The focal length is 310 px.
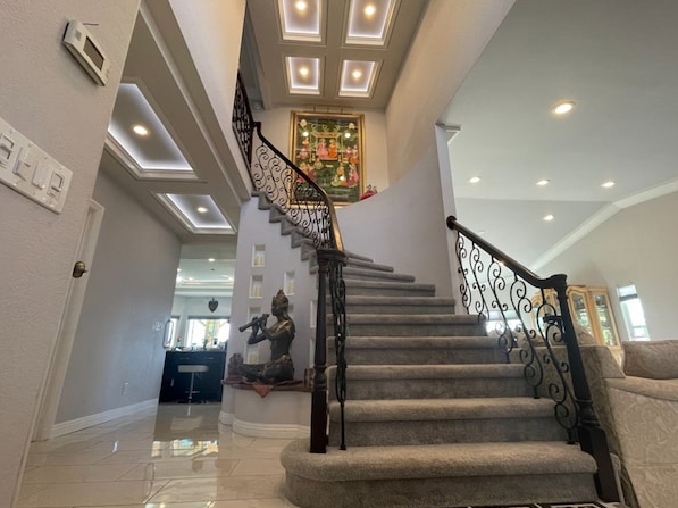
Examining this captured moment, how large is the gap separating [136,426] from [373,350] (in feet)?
9.97

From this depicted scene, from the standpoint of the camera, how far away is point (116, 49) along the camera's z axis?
1221 mm

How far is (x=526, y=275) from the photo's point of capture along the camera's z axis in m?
2.02

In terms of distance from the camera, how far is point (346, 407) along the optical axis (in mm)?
1679

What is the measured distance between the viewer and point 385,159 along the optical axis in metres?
6.21

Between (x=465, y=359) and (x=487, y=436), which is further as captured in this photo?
(x=465, y=359)

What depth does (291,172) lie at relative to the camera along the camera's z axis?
5.67 metres

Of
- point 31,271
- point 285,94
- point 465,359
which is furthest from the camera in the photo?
point 285,94

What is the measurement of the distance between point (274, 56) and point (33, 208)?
19.0 ft

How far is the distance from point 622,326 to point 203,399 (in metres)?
7.97

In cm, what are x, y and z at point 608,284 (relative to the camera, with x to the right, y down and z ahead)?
(527, 61, 602)

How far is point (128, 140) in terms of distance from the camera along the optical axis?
3429 mm

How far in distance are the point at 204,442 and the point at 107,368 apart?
2.04 metres

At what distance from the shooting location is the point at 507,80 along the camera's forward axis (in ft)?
9.56

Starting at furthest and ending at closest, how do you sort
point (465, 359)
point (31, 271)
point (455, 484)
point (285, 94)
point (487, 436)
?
1. point (285, 94)
2. point (465, 359)
3. point (487, 436)
4. point (455, 484)
5. point (31, 271)

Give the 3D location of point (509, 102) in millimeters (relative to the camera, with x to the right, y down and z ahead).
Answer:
(1731, -1533, 3154)

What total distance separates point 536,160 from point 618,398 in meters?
3.45

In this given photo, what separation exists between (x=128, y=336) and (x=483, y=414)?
457 centimetres

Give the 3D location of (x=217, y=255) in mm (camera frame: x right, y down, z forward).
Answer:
(-2719, 32, 6828)

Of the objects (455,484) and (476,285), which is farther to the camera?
(476,285)

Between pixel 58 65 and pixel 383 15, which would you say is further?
pixel 383 15

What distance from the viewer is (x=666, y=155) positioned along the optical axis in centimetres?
388

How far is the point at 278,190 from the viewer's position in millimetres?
5612
